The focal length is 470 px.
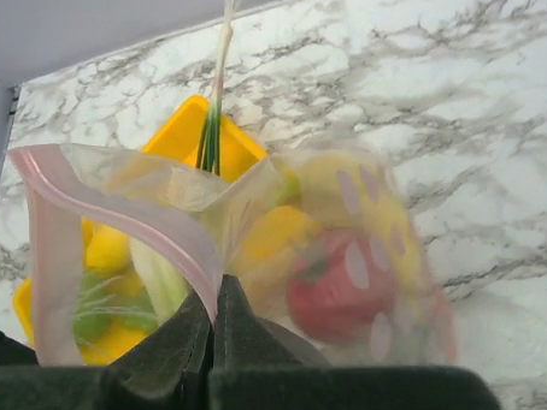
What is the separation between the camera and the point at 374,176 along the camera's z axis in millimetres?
521

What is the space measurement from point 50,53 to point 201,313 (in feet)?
2.747

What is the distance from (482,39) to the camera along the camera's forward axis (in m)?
0.542

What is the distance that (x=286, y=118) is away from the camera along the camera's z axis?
0.605 metres

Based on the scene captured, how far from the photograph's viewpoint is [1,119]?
2.879 feet

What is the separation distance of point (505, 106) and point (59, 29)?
0.656 metres

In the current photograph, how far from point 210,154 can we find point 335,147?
145 millimetres

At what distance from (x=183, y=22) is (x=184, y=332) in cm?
71.3

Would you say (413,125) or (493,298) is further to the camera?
(413,125)

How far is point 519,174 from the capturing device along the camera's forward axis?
0.478 metres

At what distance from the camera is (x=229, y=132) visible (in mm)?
553

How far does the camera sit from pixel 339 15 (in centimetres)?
62.8

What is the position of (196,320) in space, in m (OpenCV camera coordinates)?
(-0.017, 0.026, 0.104)

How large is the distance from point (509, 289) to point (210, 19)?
0.547 m

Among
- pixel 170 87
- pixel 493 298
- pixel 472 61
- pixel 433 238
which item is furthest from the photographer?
pixel 170 87

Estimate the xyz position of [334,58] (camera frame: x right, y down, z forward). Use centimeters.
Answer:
(7.5, -18.4, 60.9)

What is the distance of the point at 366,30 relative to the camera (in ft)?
1.980

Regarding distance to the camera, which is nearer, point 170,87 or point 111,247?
point 111,247

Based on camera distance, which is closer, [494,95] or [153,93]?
[494,95]

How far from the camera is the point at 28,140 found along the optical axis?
31.44 inches

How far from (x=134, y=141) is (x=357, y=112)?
1.082ft

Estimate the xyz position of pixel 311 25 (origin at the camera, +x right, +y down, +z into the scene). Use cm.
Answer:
(4.9, -23.7, 64.0)

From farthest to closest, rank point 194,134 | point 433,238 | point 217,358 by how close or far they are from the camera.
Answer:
point 194,134 > point 433,238 > point 217,358
